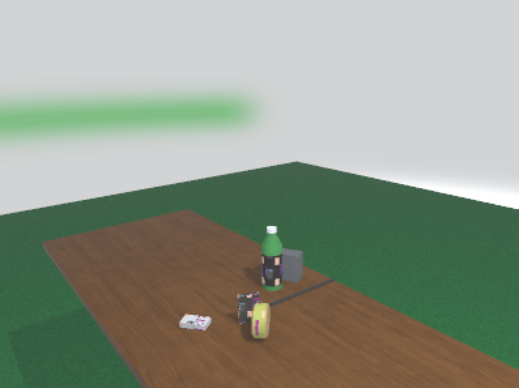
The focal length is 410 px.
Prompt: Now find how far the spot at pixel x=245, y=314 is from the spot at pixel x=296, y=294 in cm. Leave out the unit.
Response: 20

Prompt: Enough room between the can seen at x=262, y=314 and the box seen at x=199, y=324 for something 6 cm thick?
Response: yep

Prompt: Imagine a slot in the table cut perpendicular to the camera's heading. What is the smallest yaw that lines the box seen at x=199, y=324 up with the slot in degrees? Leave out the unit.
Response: 14

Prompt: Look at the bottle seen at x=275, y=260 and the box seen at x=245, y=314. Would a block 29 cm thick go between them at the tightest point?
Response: nope

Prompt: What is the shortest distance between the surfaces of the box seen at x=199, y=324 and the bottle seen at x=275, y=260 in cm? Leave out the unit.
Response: 22

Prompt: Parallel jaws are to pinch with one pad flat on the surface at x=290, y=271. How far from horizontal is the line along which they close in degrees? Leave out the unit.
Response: 0

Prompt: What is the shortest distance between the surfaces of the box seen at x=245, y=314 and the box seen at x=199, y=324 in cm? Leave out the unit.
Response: 7

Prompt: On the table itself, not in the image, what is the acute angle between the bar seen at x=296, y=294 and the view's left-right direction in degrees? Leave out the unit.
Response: 35

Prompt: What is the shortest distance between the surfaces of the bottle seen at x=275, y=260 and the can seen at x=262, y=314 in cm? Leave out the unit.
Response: 18

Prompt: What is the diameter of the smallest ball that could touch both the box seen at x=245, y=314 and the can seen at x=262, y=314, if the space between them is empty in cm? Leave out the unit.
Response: 2

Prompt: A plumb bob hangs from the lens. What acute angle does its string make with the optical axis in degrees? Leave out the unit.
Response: 74

